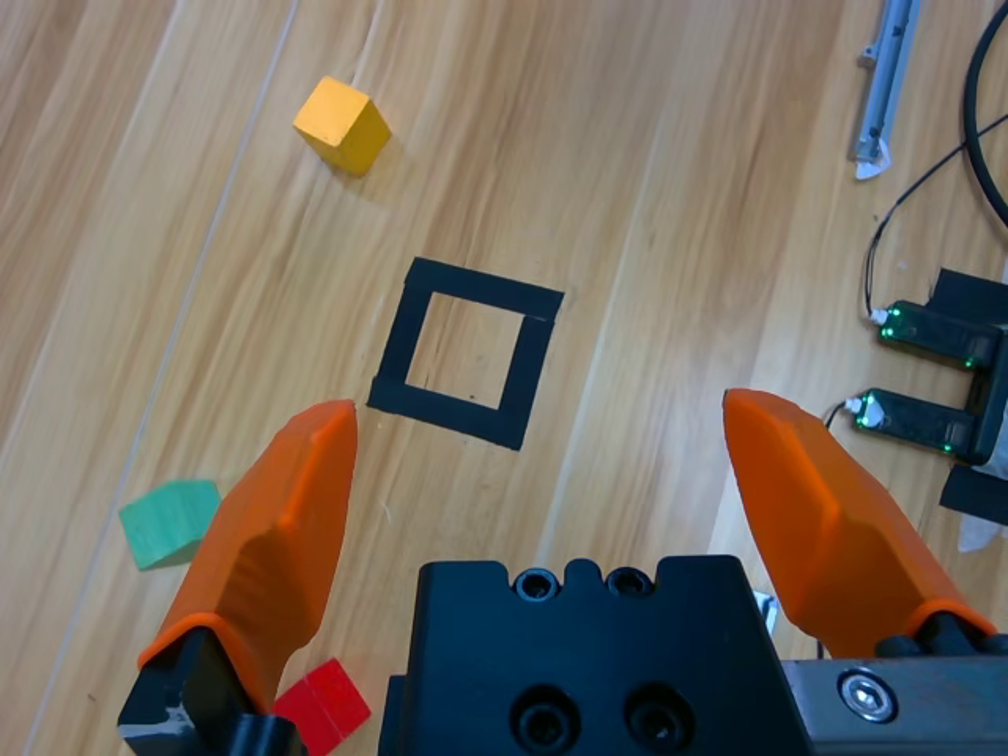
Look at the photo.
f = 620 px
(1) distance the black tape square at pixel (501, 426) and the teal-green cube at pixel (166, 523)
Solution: Roughly 20.8 cm in a straight line.
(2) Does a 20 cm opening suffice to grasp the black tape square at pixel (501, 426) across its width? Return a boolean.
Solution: True
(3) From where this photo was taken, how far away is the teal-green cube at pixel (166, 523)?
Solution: The depth is 36.7 cm.
